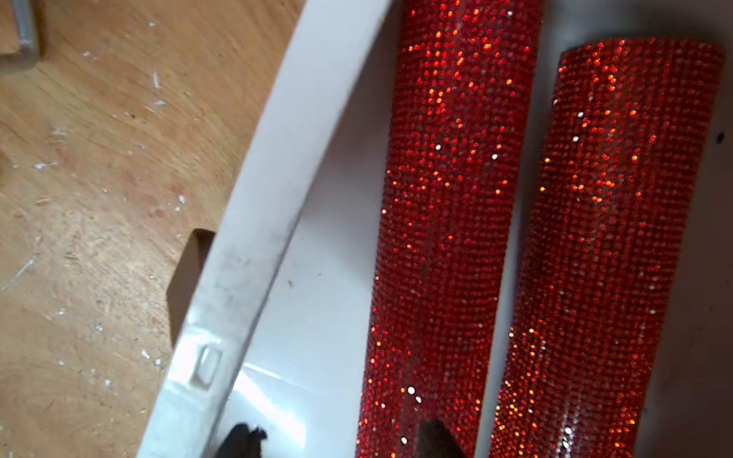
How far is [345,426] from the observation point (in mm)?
170

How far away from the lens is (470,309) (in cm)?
10.8

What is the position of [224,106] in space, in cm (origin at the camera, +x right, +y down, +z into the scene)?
(-5.4, -4.3, 14.5)

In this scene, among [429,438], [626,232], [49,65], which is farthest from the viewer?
[49,65]

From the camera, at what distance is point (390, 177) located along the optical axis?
0.110m

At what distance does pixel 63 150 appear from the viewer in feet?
0.469

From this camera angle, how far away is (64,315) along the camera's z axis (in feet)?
0.513

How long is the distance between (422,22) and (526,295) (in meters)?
0.082

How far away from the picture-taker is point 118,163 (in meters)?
0.146

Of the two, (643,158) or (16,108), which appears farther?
(16,108)

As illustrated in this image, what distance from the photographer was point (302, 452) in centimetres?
17.1

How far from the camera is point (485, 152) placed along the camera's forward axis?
0.101 m

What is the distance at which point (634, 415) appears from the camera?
0.399 ft

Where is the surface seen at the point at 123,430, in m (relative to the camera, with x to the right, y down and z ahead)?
(-0.107, 0.082, 0.169)

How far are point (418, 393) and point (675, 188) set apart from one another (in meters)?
0.084

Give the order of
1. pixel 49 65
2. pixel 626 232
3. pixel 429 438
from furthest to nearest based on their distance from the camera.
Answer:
1. pixel 49 65
2. pixel 626 232
3. pixel 429 438

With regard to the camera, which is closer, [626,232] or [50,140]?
[626,232]

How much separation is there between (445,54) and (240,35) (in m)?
0.083

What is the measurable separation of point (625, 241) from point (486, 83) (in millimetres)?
56

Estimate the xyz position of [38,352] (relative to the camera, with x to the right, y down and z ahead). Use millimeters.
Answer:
(-138, 49, 159)

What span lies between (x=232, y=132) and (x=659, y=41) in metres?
0.132

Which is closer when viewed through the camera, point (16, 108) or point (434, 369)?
point (434, 369)

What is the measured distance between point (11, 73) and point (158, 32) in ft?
0.185
